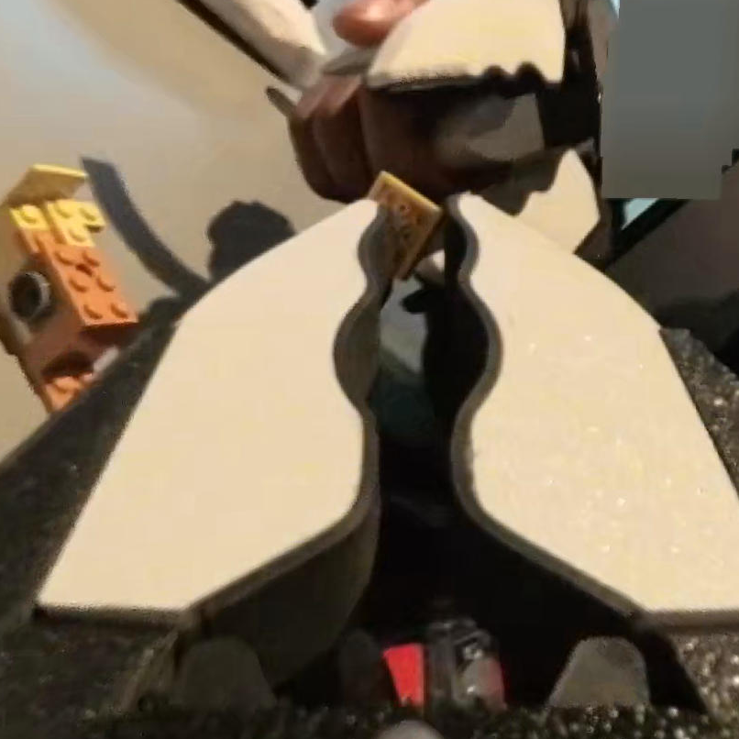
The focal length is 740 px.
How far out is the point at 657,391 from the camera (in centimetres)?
8.4

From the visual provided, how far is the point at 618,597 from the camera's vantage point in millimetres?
66

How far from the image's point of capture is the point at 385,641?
0.247m

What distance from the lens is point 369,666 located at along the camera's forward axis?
0.223 m

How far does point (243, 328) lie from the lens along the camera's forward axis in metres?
0.095
